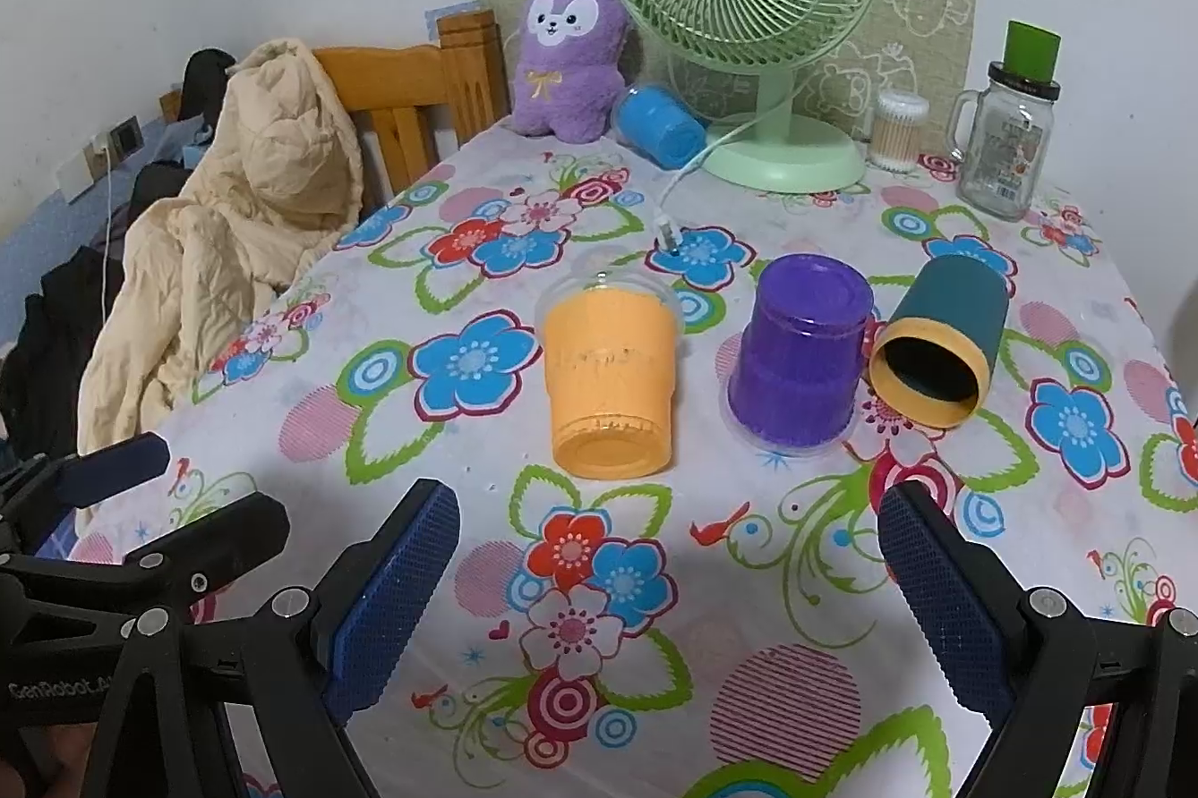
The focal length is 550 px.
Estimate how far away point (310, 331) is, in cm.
34.4
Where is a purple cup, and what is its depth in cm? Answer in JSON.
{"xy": [802, 353], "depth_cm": 23.3}
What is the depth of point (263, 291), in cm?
52.1
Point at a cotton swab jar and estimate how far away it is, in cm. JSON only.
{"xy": [901, 130], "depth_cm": 49.4}
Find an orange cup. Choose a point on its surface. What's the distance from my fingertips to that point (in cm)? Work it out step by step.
Where the fingertips would meet: pixel (672, 486), depth ~ 12.9 cm
Orange cup: pixel (610, 380), depth ~ 23.4 cm
Ahead = object depth - fingertip depth = 23.4 - 12.9 = 10.5 cm
Right of the fingertips ~ -2.6 cm
Down from the fingertips ~ -1.7 cm
Total distance = sqrt(ahead**2 + right**2 + down**2) = sqrt(10.5**2 + (-2.6)**2 + (-1.7)**2) = 10.9 cm
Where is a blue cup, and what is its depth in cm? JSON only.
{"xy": [663, 125], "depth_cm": 48.7}
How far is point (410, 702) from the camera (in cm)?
16.9
